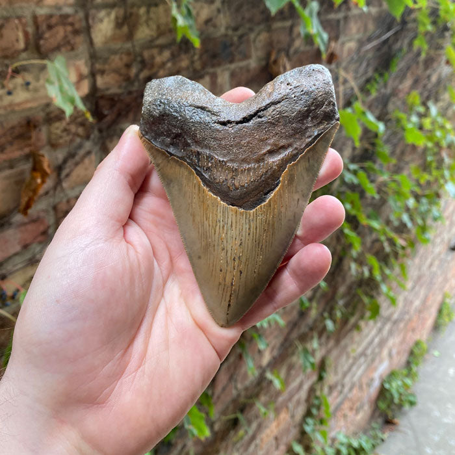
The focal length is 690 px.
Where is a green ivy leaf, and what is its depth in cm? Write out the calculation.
Position in the image: (63, 88)
Opposite edges: (49, 60), (90, 120)
Apparent size = sqrt((90 - 49)^2 + (120 - 60)^2) = 73 px
Real size ≈ 8.5 cm
Distance from the camera = focal length * real size / apparent size = 690 * 8.5 / 73 = 80.3 cm
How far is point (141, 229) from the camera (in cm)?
83.9
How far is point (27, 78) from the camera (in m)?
0.820
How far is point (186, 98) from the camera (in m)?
0.780
